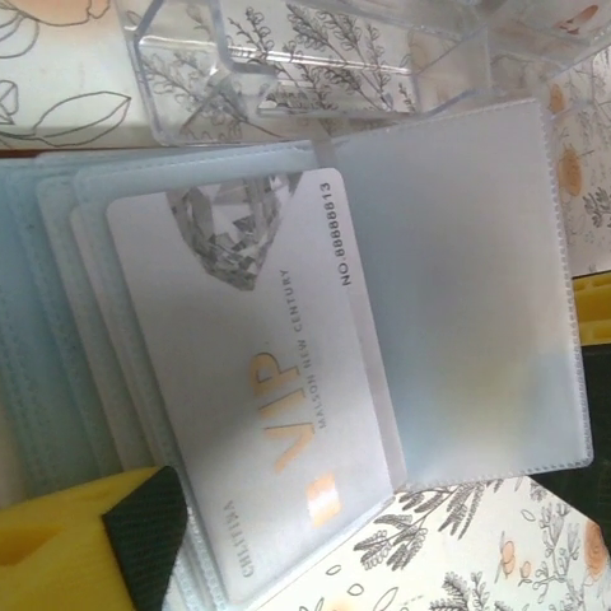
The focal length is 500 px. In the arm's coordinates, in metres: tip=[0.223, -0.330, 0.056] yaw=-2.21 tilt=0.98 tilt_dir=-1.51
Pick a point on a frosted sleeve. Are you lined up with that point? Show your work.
Frosted sleeve: pixel (477, 293)
Spot straight below the gripper: (310, 471)
Error right in the picture ≈ 0.032 m
Error up in the picture ≈ 0.040 m
Picture right, in the arm's axes = (cos(yaw), sin(yaw)) = (cos(-2.21), sin(-2.21)) = (-0.597, -0.803)
Picture up, in the arm's axes = (-sin(yaw), cos(yaw)) = (0.803, -0.597)
Move = error right · picture right + error up · picture up = 0.032 · (-0.597, -0.803) + 0.040 · (0.803, -0.597) = (0.013, -0.050) m
Goal = tip + move = (0.223, -0.330) + (0.013, -0.050) = (0.236, -0.380) m
Distance to move = √(0.013² + (-0.050)²) = 0.052 m
Lined up (within 0.02 m)? 0.052 ≥ 0.02, so no
